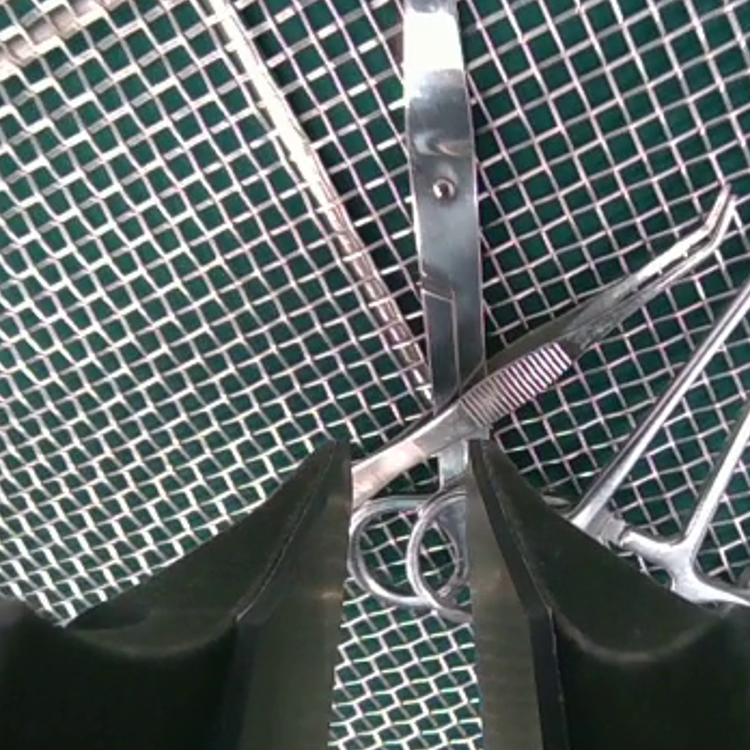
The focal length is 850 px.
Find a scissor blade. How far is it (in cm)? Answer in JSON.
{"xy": [436, 72], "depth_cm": 13.8}
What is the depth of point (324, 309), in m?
0.161
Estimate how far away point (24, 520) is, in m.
0.193
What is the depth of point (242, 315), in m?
0.165
